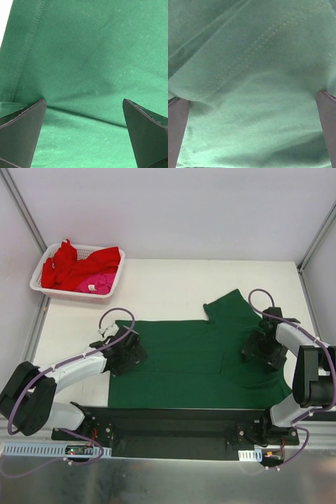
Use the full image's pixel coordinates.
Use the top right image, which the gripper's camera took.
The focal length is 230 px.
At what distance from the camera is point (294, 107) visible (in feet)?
0.519

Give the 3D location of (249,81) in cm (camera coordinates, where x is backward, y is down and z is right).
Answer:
(-14.1, -0.2, -0.2)

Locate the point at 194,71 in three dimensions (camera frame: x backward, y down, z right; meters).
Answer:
(-0.135, -0.007, -0.034)

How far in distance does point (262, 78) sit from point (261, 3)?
1.86 inches

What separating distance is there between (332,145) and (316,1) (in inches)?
3.07

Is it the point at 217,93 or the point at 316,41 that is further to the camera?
the point at 217,93

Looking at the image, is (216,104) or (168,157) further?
(216,104)

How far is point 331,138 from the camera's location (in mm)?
128

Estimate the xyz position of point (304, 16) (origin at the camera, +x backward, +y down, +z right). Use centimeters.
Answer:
(-11.4, -3.5, 2.7)

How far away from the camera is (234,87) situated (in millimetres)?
145

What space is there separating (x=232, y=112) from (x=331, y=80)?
71 mm

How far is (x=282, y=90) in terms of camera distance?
147 mm

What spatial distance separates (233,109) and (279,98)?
33 millimetres

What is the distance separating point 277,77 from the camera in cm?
14.0

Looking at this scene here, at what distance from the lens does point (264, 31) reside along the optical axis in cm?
11.8

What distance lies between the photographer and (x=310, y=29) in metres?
0.119

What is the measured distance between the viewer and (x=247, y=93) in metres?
0.148

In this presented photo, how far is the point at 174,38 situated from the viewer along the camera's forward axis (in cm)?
12.1

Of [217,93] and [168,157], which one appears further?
[217,93]

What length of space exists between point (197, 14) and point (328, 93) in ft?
0.298

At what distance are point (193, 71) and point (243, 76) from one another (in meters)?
0.030
